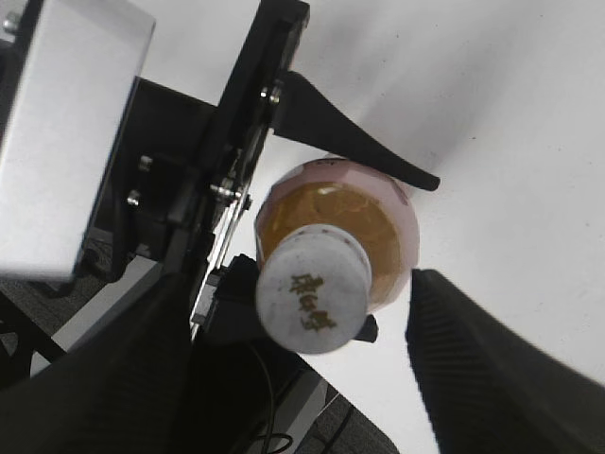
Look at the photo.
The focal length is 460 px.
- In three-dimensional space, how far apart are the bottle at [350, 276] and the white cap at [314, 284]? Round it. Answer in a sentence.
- The bottle at [350, 276] and the white cap at [314, 284] are 1 cm apart.
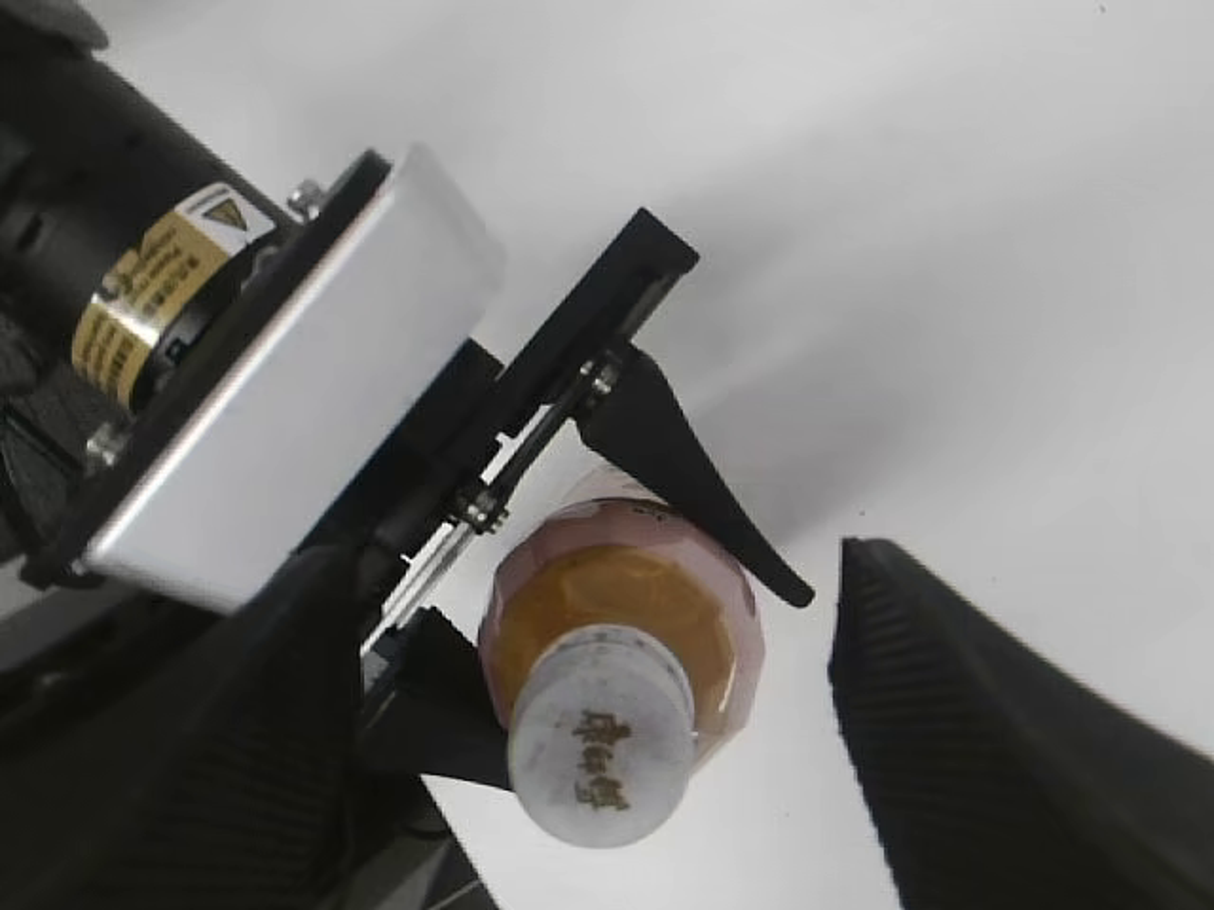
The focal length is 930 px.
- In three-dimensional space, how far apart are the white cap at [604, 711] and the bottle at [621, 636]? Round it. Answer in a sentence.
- The white cap at [604, 711] and the bottle at [621, 636] are 2 cm apart.
